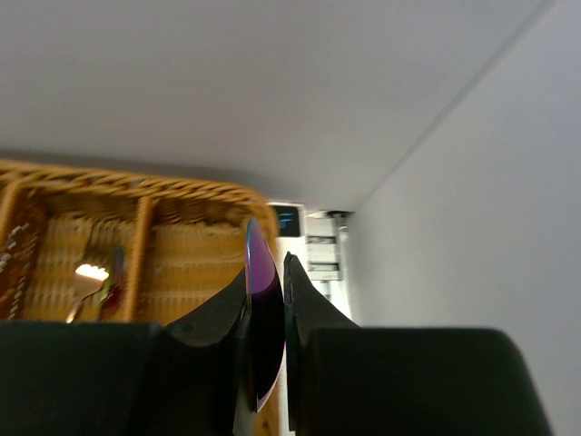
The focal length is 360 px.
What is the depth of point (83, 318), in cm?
27.4
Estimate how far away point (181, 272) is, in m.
0.30
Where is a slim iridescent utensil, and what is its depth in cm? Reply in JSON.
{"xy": [265, 302], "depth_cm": 10.2}
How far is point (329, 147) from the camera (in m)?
0.28
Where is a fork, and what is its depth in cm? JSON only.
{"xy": [92, 274], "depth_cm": 28.5}
